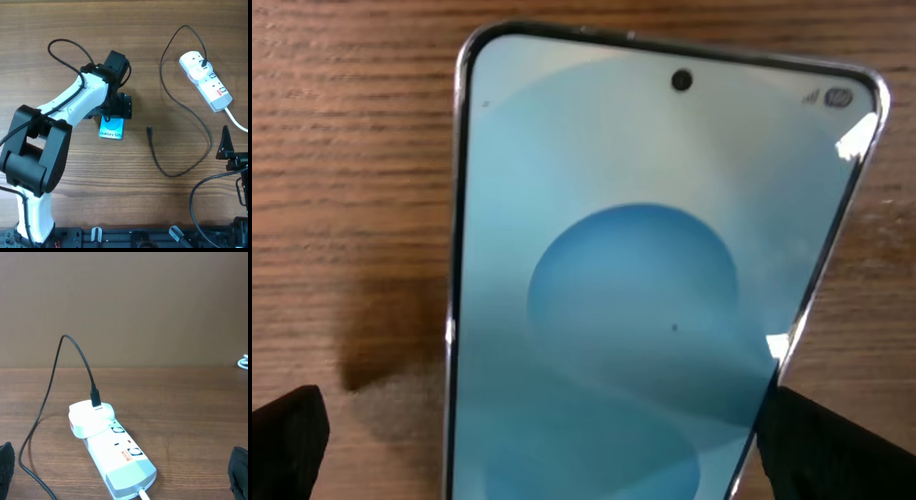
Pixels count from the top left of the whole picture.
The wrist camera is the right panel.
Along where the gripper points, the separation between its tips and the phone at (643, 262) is 1cm.
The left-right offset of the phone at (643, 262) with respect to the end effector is 2cm to the right.
